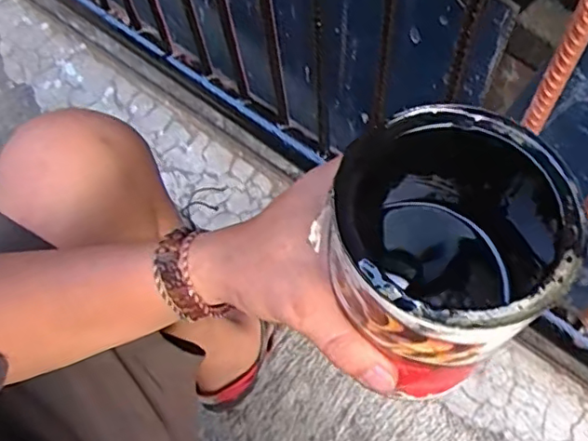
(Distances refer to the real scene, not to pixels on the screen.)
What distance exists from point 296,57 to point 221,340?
13.00 inches

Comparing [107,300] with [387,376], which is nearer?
[387,376]

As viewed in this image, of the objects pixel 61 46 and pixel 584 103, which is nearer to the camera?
pixel 584 103

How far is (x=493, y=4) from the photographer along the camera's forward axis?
1.269 ft

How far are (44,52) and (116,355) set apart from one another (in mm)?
744

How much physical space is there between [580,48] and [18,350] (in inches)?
14.58

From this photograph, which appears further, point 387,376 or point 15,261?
point 15,261

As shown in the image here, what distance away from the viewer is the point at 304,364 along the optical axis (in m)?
0.754

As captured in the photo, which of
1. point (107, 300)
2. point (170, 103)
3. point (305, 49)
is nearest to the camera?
point (107, 300)

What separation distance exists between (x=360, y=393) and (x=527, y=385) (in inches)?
7.97

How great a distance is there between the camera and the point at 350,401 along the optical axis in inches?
28.64

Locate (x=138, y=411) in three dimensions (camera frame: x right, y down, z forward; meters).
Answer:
(-0.115, 0.142, 0.429)

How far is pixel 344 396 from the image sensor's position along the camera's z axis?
2.396ft

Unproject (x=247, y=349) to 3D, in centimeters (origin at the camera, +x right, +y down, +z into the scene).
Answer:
(-5.6, 15.8, 70.2)

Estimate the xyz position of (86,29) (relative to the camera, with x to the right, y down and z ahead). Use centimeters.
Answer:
(-34.3, -31.6, 95.7)

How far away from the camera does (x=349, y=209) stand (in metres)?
0.230

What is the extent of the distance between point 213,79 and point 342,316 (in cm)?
51.0

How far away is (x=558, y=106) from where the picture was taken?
0.441 metres

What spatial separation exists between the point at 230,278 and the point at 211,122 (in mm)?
603

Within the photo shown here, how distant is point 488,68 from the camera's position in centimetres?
44.1

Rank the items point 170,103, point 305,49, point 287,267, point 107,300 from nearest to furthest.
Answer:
point 287,267 < point 107,300 < point 305,49 < point 170,103

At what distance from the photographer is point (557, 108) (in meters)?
0.442

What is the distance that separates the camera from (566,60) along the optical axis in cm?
32.6
